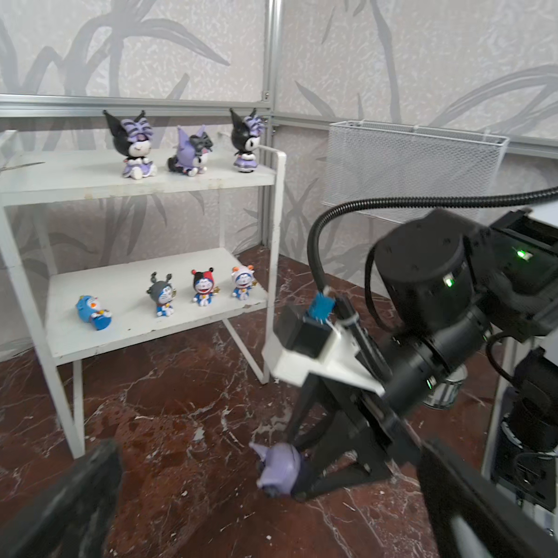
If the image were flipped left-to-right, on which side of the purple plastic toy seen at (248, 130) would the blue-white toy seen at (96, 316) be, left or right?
right
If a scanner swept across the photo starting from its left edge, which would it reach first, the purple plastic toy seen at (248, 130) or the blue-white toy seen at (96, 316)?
the blue-white toy
